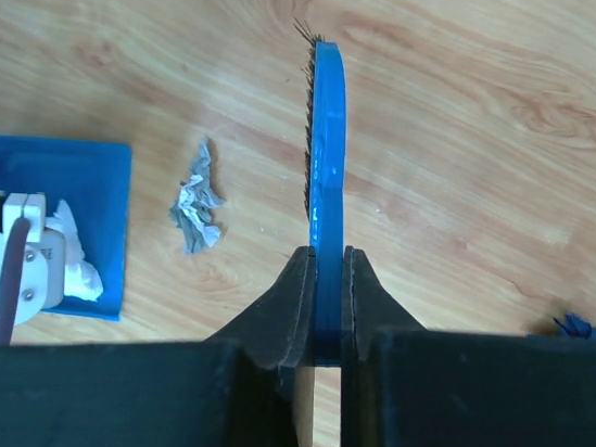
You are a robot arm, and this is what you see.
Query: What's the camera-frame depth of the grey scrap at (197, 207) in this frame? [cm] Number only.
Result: 33.2
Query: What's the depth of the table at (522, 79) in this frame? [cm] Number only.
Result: 29.3
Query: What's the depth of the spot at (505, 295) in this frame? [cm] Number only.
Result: 32.8
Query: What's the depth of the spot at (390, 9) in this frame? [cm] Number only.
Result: 29.1
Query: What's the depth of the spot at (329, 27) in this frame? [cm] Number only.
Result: 29.7
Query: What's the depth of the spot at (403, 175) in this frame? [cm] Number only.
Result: 31.5
